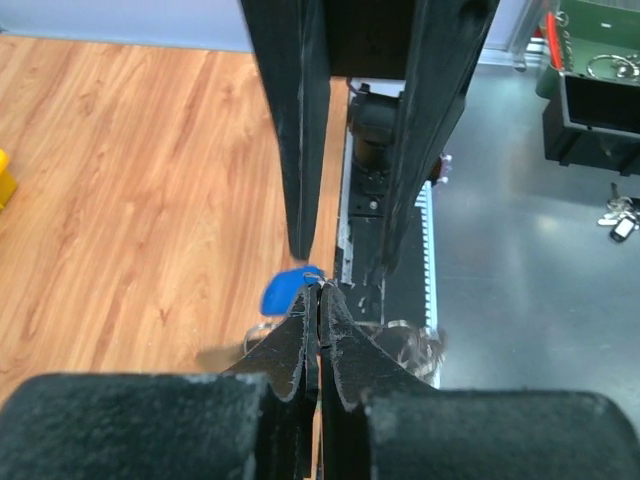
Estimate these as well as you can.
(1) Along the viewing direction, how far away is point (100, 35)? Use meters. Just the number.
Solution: 0.848
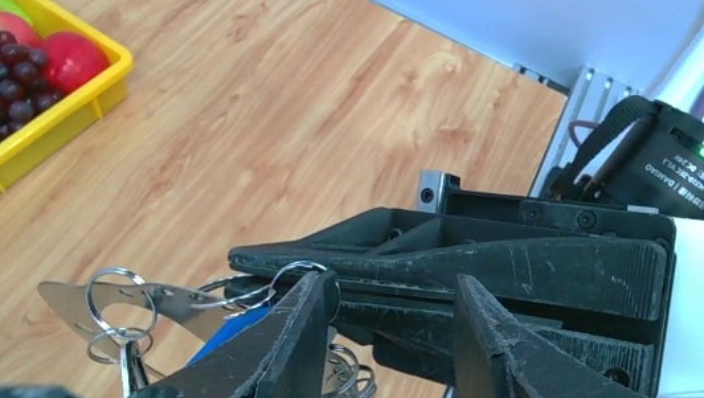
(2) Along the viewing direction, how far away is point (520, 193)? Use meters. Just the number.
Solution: 0.687
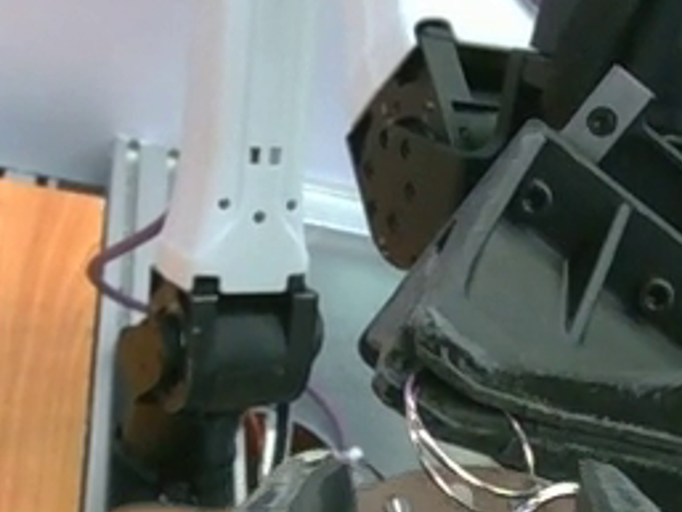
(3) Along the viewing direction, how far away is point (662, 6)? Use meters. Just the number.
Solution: 0.279
